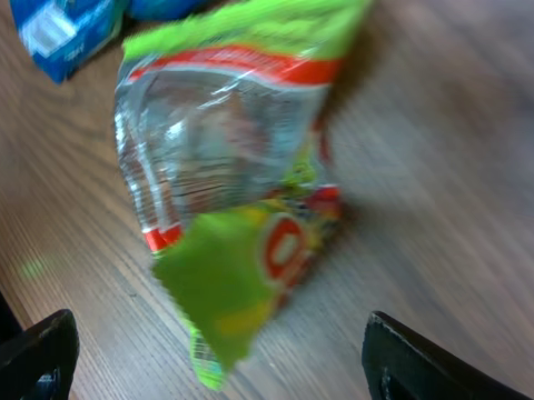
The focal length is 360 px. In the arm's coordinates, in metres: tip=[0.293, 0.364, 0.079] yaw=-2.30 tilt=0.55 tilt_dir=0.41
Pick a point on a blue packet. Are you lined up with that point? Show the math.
Blue packet: pixel (67, 28)
Where the gripper would land: (275, 272)
Offset right in the picture: about -0.117 m
Offset up in the picture: about 0.099 m
Picture right, in the arm's axes = (cos(yaw), sin(yaw)) = (cos(-2.30), sin(-2.30)) = (-0.666, -0.746)
Picture up, in the arm's axes = (-sin(yaw), cos(yaw)) = (0.746, -0.666)
Move = offset right * picture right + offset up * picture up = -0.117 * (-0.666, -0.746) + 0.099 * (0.746, -0.666) = (0.152, 0.021) m
New position = tip + move = (0.293, 0.364) + (0.152, 0.021) = (0.445, 0.385) m
Distance to move = sqrt(0.152^2 + 0.021^2) = 0.153 m
Lined up (within 0.02 m)? 0.153 >= 0.02, so no
